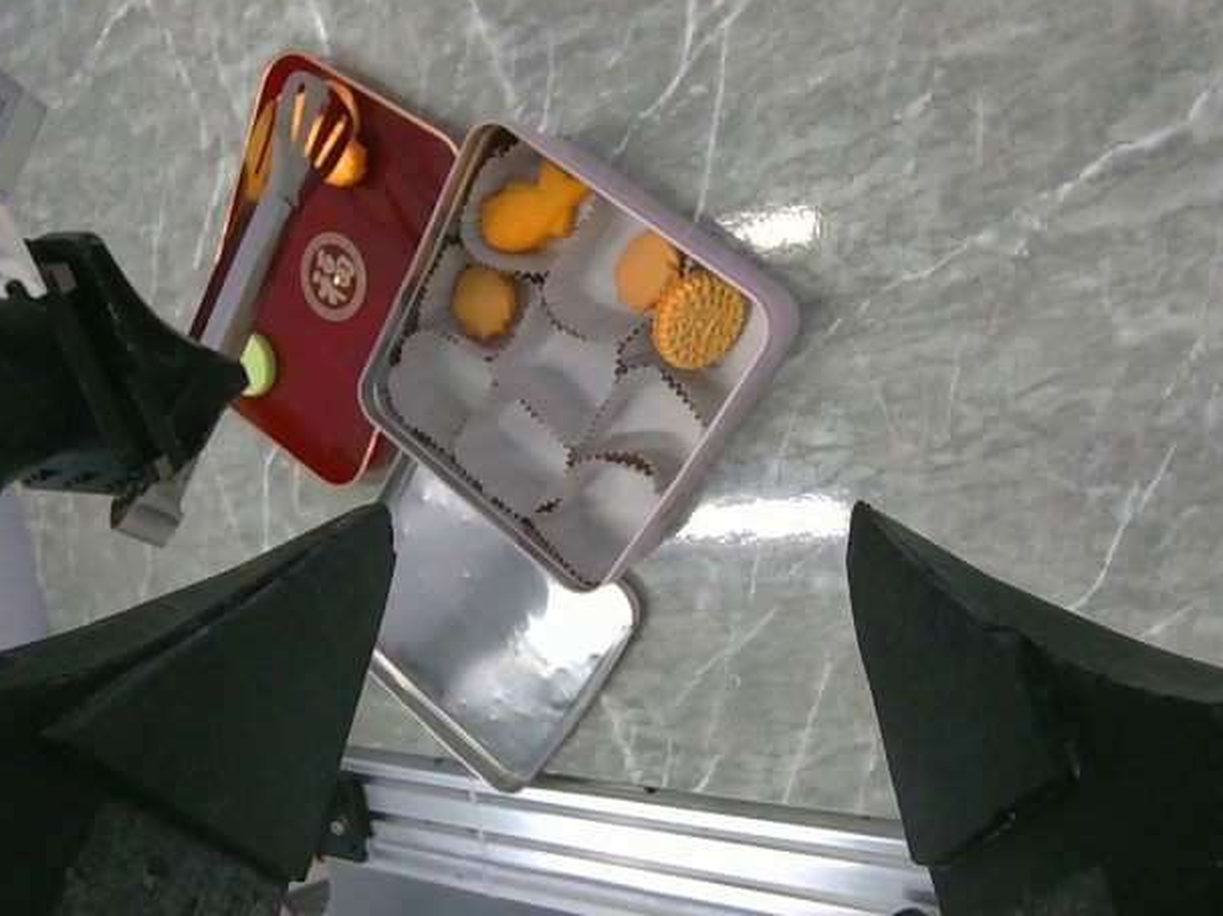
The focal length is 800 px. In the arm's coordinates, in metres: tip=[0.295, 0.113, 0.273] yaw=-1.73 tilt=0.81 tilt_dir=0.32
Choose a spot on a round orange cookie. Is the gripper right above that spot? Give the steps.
Round orange cookie: pixel (481, 291)
Going straight down, the gripper lands at: (873, 378)
Error right in the image ≈ -0.209 m
Error up in the image ≈ 0.039 m
Image right, in the arm's axes = (cos(yaw), sin(yaw)) = (cos(-1.73), sin(-1.73)) = (-0.159, -0.987)
Image up, in the arm's axes = (-sin(yaw), cos(yaw)) = (0.987, -0.159)
Move = error right * image right + error up * image up = -0.209 * (-0.159, -0.987) + 0.039 * (0.987, -0.159) = (0.072, 0.200) m
Goal = tip + move = (0.295, 0.113) + (0.072, 0.200) = (0.367, 0.313) m
Distance to move = sqrt(0.072^2 + 0.200^2) = 0.213 m
Lined up (within 0.02 m)? 0.213 >= 0.02, so no
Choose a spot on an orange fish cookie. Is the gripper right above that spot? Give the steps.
Orange fish cookie: pixel (527, 214)
Going straight down, the gripper lands at: (873, 378)
Error right in the image ≈ -0.177 m
Error up in the image ≈ 0.080 m
Image right, in the arm's axes = (cos(yaw), sin(yaw)) = (cos(-1.73), sin(-1.73)) = (-0.159, -0.987)
Image up, in the arm's axes = (-sin(yaw), cos(yaw)) = (0.987, -0.159)
Move = error right * image right + error up * image up = -0.177 * (-0.159, -0.987) + 0.080 * (0.987, -0.159) = (0.107, 0.162) m
Goal = tip + move = (0.295, 0.113) + (0.107, 0.162) = (0.402, 0.275) m
Distance to move = sqrt(0.107^2 + 0.162^2) = 0.194 m
Lined up (within 0.02 m)? 0.194 >= 0.02, so no
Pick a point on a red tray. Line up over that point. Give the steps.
Red tray: pixel (348, 249)
Going straight down, the gripper lands at: (873, 378)
Error right in the image ≈ -0.324 m
Error up in the image ≈ 0.065 m
Image right, in the arm's axes = (cos(yaw), sin(yaw)) = (cos(-1.73), sin(-1.73)) = (-0.159, -0.987)
Image up, in the arm's axes = (-sin(yaw), cos(yaw)) = (0.987, -0.159)
Move = error right * image right + error up * image up = -0.324 * (-0.159, -0.987) + 0.065 * (0.987, -0.159) = (0.116, 0.309) m
Goal = tip + move = (0.295, 0.113) + (0.116, 0.309) = (0.411, 0.422) m
Distance to move = sqrt(0.116^2 + 0.309^2) = 0.330 m
Already lined up (within 0.02 m)? 0.330 >= 0.02, so no
